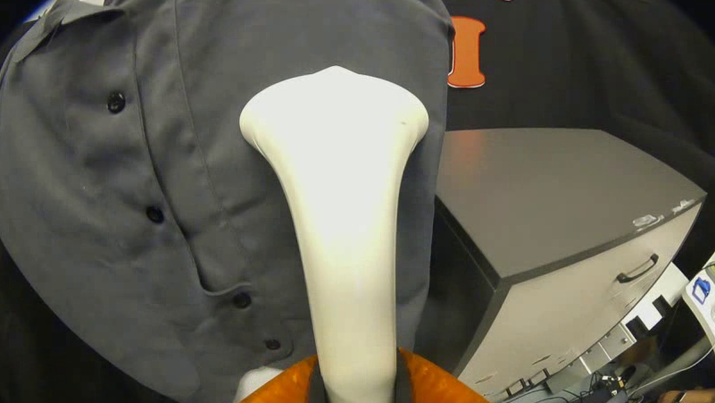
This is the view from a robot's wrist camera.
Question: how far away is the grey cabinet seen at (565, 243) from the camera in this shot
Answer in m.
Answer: 0.211 m

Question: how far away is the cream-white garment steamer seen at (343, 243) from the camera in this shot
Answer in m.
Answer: 0.116 m

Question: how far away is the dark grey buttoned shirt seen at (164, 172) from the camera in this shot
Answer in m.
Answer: 0.173 m

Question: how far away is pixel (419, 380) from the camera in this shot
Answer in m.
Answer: 0.096 m

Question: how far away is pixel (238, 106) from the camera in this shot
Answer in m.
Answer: 0.173 m

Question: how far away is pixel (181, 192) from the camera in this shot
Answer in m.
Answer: 0.182 m

